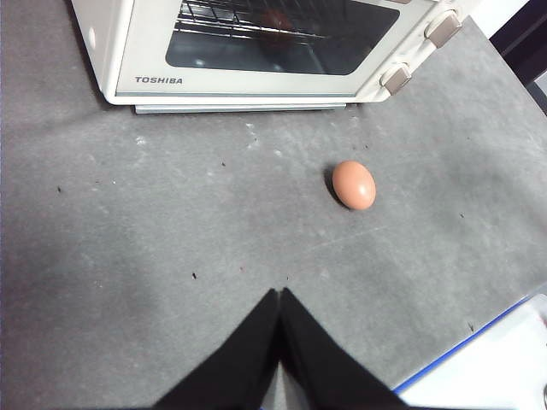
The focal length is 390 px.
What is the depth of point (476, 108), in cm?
73.9
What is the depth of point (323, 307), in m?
0.37
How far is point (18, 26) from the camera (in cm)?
36.1
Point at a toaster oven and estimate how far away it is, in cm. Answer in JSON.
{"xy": [166, 55], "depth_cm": 31.3}
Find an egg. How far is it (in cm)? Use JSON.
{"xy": [354, 185], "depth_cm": 42.9}
